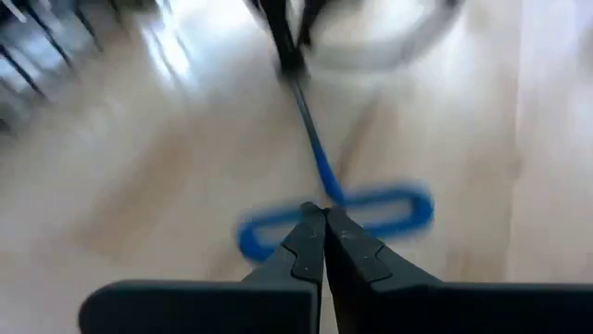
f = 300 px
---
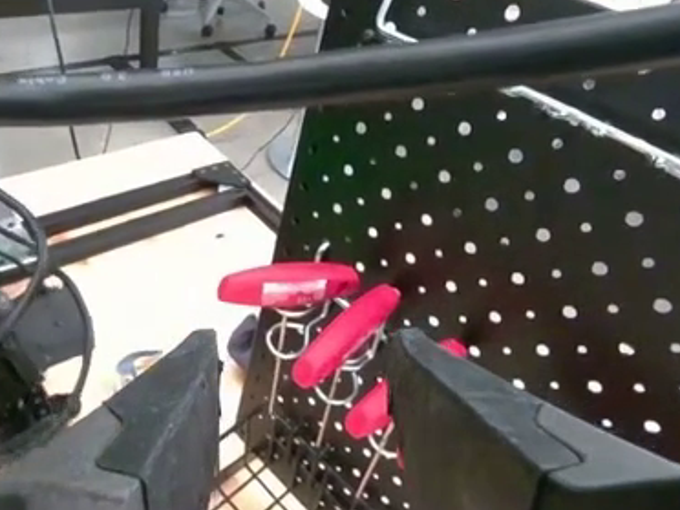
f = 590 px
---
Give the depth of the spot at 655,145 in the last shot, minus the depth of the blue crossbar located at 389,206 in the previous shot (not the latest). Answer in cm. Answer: 7.7
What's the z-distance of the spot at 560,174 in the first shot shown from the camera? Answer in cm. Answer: 16.8
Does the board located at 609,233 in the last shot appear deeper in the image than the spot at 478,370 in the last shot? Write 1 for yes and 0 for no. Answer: 1
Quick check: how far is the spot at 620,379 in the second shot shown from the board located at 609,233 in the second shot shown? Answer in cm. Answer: 6.6
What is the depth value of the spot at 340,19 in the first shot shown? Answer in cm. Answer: 26.1
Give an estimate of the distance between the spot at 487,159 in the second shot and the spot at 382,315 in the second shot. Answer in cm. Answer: 9.5
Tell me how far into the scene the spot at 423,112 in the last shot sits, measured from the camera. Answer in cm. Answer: 28.7
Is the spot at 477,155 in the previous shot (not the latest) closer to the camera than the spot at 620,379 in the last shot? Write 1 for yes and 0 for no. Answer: 1
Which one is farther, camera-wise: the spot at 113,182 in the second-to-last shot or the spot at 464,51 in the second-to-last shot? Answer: spot at 464,51 in the second-to-last shot
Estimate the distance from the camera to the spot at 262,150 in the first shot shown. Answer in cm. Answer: 17.4
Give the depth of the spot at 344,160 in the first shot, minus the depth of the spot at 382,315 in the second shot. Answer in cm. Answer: -14.8
